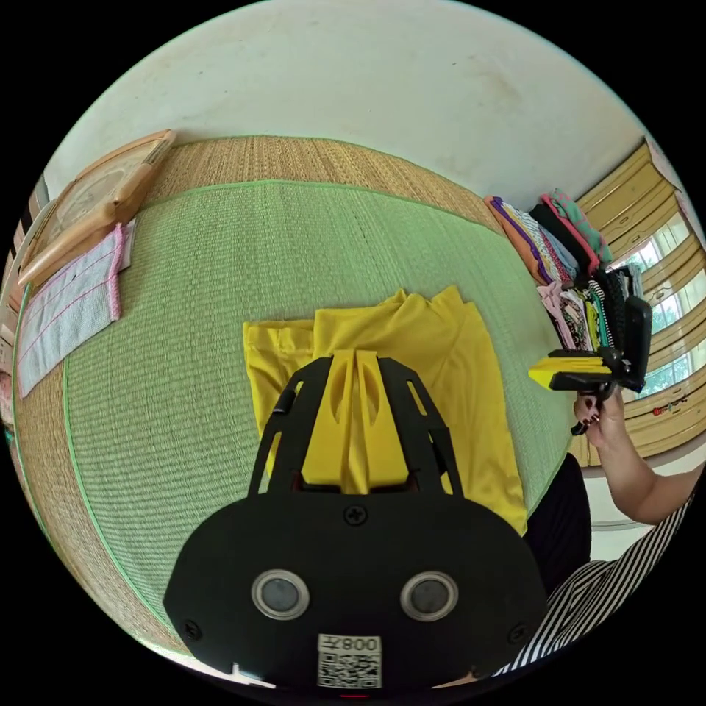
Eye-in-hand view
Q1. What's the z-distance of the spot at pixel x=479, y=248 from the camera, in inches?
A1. About 18.0 in.

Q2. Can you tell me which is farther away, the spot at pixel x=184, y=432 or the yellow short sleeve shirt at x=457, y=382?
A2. The yellow short sleeve shirt at x=457, y=382.

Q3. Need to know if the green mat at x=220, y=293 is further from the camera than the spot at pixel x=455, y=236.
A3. Nope.

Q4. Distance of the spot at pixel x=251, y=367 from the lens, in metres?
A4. About 0.181 m.

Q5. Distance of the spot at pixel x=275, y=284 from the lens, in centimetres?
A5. About 22.6 cm.

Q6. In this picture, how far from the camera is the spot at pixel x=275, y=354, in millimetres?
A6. About 189 mm.

